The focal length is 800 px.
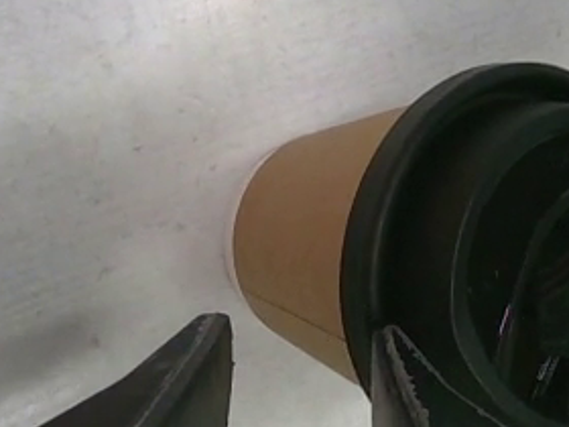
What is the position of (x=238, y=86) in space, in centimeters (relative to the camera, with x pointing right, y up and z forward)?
(-1.3, 3.7, 24.0)

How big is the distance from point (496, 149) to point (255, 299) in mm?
100

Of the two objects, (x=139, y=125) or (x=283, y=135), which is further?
(x=283, y=135)

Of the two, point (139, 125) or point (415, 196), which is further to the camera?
point (139, 125)

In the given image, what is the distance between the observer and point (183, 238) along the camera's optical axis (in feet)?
0.764

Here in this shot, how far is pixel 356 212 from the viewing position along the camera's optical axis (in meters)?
0.158

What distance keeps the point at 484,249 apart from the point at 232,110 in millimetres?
110

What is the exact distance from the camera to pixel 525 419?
0.153 metres

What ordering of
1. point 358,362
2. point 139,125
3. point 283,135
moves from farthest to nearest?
1. point 283,135
2. point 139,125
3. point 358,362

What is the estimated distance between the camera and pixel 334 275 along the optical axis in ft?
0.553

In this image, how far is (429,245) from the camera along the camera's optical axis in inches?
5.87

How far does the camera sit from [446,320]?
0.144 m

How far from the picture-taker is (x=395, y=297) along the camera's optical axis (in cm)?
15.4

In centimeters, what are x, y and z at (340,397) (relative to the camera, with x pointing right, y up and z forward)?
(1.9, -6.1, 26.2)

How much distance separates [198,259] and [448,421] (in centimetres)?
14.9

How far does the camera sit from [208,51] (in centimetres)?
23.4

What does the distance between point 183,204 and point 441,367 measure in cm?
10.7

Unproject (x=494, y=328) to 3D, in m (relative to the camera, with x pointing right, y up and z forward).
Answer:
(0.041, -0.022, 0.152)

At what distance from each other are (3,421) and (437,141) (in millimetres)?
135

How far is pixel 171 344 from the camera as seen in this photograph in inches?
5.03

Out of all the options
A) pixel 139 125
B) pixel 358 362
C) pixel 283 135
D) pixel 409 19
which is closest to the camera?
pixel 358 362

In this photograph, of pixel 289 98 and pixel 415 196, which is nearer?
pixel 415 196

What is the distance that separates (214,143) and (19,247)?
62 mm
